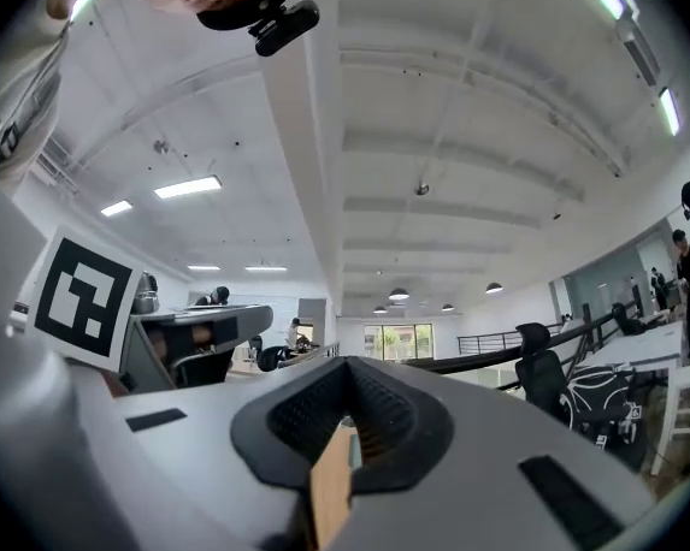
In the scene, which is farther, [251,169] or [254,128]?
[251,169]

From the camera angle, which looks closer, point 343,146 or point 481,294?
point 343,146

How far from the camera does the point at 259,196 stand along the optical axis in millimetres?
3336

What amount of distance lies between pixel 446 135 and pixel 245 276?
6.713m

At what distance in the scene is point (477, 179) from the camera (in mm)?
2751

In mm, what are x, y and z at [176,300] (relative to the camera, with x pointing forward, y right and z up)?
(5493, -6412, -980)

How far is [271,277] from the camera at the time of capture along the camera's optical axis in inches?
237.73

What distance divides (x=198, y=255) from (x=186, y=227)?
1.794m

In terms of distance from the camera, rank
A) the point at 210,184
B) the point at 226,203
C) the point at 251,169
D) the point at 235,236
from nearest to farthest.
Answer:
the point at 210,184 < the point at 251,169 < the point at 226,203 < the point at 235,236

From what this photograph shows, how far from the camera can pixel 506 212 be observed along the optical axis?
3439 mm

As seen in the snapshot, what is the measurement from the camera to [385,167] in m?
2.737

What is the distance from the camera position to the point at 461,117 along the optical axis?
167.2cm

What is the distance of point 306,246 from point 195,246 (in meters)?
3.891

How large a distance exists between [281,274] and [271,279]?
0.377 meters

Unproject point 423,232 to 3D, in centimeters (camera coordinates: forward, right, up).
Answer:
(449.9, 205.1, 111.4)

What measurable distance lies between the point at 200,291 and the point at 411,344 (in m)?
9.219

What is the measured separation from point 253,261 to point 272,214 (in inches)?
104.40

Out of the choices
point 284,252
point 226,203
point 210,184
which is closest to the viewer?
point 210,184

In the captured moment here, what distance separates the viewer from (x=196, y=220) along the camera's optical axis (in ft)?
12.792

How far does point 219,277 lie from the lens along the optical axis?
19.682 feet

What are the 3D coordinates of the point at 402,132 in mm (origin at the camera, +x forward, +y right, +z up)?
(2053, 793, 1953)

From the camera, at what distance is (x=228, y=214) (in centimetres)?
379.1

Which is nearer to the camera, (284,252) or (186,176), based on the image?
(186,176)
